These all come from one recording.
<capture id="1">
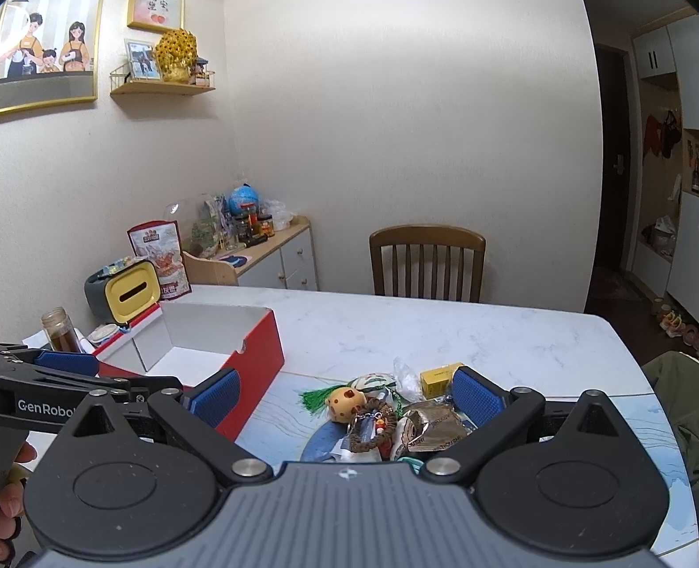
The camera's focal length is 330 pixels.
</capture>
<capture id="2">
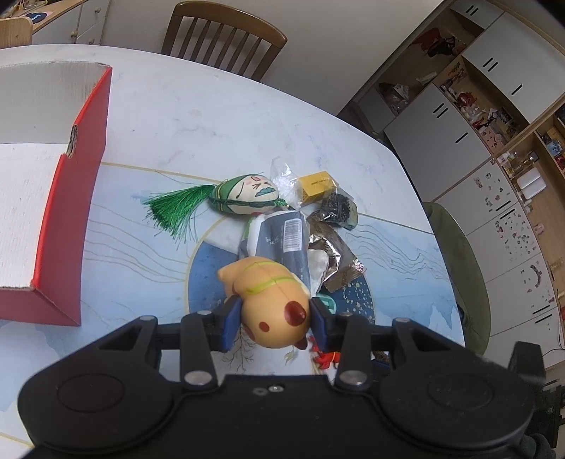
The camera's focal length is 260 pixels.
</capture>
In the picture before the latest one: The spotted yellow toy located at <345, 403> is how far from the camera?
38.3 cm

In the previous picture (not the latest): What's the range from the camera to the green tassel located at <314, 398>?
47.0 cm

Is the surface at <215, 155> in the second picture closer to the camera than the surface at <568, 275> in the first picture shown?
yes

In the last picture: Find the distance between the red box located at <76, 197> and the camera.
15.3 cm

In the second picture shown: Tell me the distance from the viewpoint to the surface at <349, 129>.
57.5 cm

